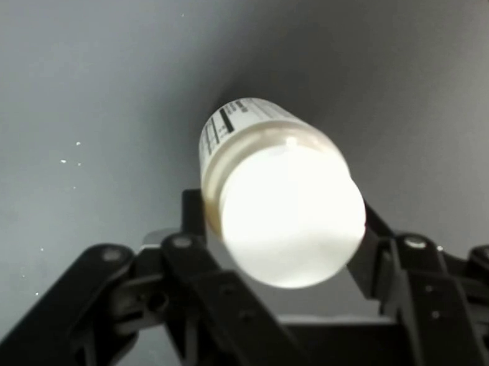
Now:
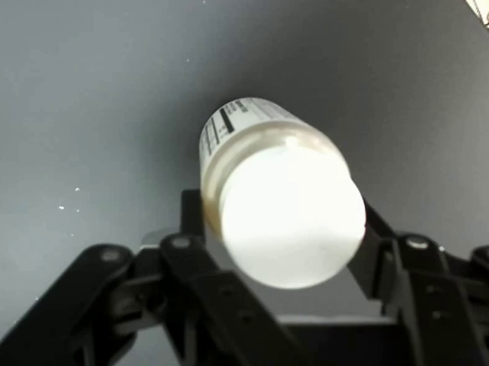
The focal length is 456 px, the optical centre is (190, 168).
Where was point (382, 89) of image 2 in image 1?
[372, 42]
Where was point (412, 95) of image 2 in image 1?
[400, 48]
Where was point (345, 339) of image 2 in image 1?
on the gripper
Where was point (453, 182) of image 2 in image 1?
[440, 133]
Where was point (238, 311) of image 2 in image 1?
on the gripper
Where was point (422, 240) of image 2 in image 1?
on the gripper
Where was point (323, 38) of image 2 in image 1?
out of view
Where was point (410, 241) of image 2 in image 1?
on the gripper
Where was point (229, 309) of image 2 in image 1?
on the gripper
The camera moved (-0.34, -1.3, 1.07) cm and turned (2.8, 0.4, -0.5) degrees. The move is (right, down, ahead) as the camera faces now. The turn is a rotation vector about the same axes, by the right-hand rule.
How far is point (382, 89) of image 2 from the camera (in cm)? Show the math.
Same point in image 1: (372, 42)
Lens distortion: small
Without the rotation = (372, 42) rotated by (-2.8, -0.4, 0.5) degrees = (367, 68)
Parallax in y = 68 - 89 = -21 px
Pixels from centre = 68 - 168 = -100 px
Depth = (focal length * move down - pixels from centre * move ahead) / parallax = (456 * (-1.3) - (-100) * 1.07) / (-21) = (-592.8 - (-107)) / (-21) = -485.8 / (-21) = 23.1 cm
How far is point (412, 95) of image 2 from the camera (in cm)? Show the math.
Same point in image 1: (400, 48)
Lens distortion: small
Without the rotation = (400, 48) rotated by (-2.8, -0.4, 0.5) degrees = (395, 74)
Parallax in y = 74 - 95 = -21 px
Pixels from centre = 74 - 168 = -94 px
Depth = (focal length * move down - pixels from centre * move ahead) / parallax = (456 * (-1.3) - (-94) * 1.07) / (-21) = (-592.8 - (-100.58)) / (-21) = -492.22 / (-21) = 23.4 cm
